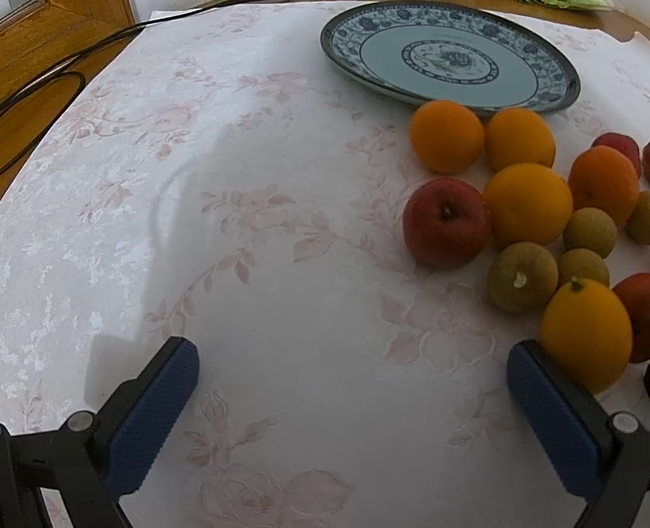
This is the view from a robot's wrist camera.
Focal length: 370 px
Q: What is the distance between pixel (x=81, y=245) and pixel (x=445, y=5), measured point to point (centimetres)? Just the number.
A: 31.2
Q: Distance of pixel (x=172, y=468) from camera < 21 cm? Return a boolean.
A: True
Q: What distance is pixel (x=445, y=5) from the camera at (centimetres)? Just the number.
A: 24.4
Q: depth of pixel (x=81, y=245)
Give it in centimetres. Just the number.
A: 14.8
